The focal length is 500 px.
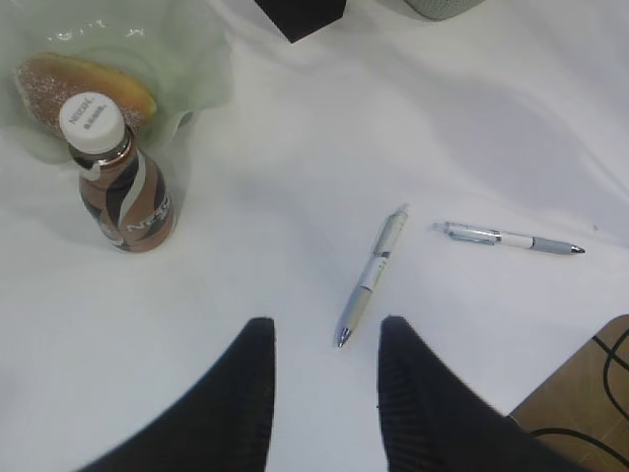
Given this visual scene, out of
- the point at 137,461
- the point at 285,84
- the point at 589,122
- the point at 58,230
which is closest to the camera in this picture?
the point at 137,461

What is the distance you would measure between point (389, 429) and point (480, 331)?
0.363 m

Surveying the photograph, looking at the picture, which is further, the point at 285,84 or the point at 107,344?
the point at 285,84

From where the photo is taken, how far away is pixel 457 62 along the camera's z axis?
0.547m

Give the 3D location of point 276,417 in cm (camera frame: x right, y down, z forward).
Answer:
(-3.0, 14.2, 39.6)

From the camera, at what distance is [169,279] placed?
16.54 inches

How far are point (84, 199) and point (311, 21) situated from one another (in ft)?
1.009

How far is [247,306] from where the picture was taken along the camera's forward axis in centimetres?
42.2

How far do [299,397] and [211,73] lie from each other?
0.299 meters

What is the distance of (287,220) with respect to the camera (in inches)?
17.85

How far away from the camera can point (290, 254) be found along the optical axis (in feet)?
1.453

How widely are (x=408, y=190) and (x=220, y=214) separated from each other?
0.592 ft

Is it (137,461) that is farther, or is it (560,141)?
(560,141)

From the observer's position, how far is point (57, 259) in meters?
0.412

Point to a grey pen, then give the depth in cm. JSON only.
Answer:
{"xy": [371, 276], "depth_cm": 43.6}

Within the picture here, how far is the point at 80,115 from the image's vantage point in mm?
280

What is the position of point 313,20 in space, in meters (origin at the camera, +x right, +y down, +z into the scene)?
(-0.001, -0.227, 0.522)

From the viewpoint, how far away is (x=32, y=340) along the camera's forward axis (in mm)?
389
